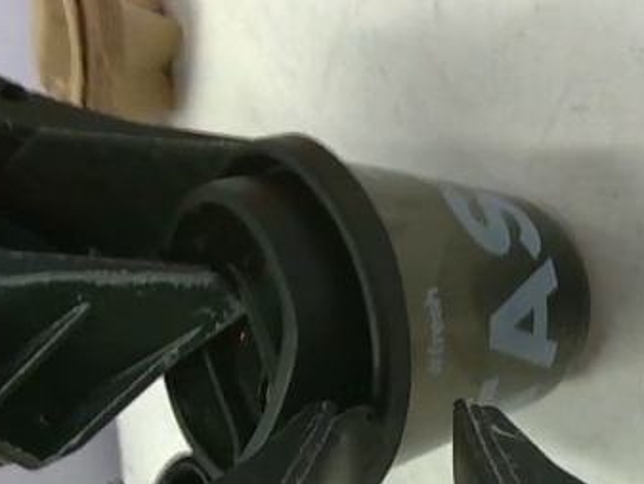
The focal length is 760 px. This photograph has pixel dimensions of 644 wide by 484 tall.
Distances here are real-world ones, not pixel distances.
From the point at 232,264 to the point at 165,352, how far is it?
0.096 ft

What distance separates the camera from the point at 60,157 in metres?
0.212

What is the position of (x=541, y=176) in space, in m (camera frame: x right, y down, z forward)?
(0.067, -0.020, 0.224)

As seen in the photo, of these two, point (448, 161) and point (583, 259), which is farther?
point (448, 161)

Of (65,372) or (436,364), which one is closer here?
(436,364)

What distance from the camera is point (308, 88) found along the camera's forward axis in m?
0.345

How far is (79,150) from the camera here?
0.209 meters

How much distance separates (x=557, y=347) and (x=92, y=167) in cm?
13.5

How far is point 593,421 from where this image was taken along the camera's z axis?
0.702ft

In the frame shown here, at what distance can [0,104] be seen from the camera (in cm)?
21.1

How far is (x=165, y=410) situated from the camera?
0.621 meters

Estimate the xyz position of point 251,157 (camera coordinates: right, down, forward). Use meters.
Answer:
(-0.017, -0.020, 0.188)

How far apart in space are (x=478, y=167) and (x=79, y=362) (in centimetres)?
13.7

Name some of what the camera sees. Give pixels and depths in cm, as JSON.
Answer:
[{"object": "cup", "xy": [503, 312], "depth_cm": 17.9}]

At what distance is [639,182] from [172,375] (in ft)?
0.436

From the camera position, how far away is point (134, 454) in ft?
2.381

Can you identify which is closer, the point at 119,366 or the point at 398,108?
the point at 119,366

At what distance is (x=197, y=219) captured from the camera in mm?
181
